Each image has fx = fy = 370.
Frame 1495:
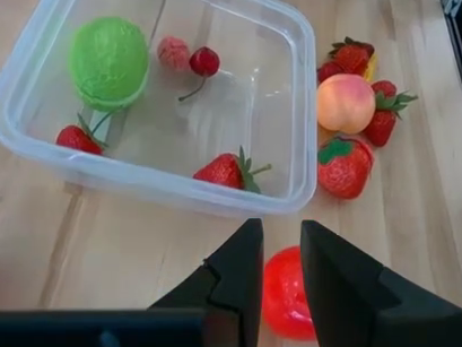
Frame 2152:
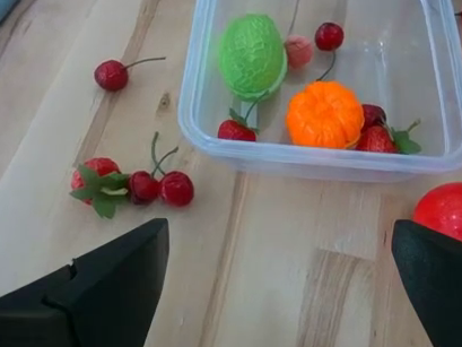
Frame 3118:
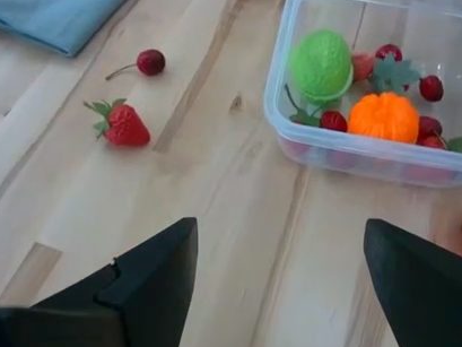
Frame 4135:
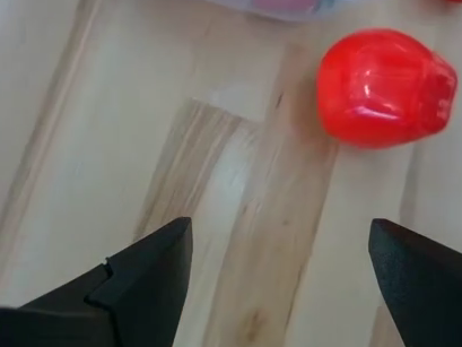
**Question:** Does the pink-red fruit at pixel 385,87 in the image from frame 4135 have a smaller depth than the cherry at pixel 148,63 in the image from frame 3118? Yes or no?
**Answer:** yes

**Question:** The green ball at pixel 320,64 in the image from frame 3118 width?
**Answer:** 5.5 centimeters

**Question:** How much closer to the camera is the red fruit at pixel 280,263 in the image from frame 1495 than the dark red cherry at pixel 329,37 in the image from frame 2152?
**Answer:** 7.5 centimeters

